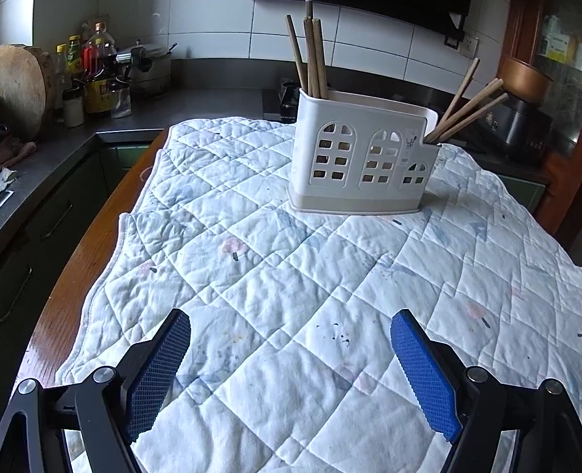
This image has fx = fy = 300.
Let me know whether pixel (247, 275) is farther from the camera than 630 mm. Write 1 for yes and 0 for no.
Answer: 0
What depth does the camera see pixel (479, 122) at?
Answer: Close to 96.7 cm.
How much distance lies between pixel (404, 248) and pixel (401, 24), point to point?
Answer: ~111.7 cm
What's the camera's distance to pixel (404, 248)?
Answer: That's 34.1 cm.
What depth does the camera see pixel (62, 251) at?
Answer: Approximately 50.5 cm.
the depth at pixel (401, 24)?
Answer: It's about 94.4 cm away.
